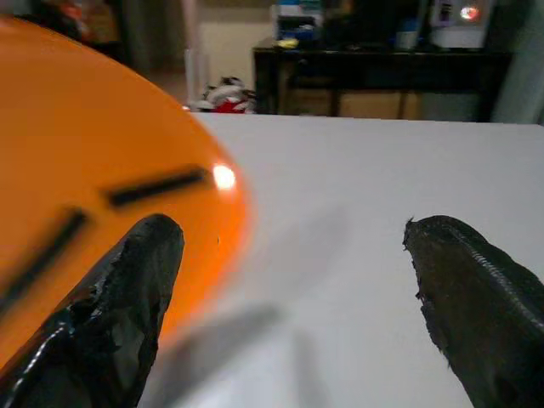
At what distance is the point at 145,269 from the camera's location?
7.5 centimetres

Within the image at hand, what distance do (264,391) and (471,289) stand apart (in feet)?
0.649

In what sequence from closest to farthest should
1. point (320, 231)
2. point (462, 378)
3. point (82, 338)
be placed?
1. point (82, 338)
2. point (462, 378)
3. point (320, 231)

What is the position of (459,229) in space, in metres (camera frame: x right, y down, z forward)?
(0.044, 0.007, 0.080)

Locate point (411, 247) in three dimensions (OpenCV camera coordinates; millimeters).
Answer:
(40, 13, 98)

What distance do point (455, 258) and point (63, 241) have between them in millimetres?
205

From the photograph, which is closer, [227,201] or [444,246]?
[444,246]

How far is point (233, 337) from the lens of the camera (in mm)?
268

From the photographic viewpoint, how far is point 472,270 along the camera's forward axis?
72 mm

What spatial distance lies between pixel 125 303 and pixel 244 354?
0.696 feet

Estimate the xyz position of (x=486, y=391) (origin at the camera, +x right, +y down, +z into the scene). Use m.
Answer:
(0.043, 0.038, 0.069)

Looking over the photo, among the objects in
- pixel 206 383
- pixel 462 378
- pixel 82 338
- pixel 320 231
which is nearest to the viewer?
pixel 82 338

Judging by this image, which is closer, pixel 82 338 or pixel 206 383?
pixel 82 338

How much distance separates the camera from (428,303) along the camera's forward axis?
91mm

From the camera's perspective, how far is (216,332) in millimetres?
271

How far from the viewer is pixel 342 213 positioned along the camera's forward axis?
0.417m

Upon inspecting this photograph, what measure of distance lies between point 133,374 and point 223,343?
0.684 ft

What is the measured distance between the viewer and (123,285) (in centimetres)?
6.7

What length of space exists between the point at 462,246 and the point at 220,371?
21.5 centimetres

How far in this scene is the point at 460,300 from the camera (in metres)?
0.076

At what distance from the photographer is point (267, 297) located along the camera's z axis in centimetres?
30.2

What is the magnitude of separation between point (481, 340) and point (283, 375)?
0.648ft

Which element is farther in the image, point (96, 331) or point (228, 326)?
point (228, 326)
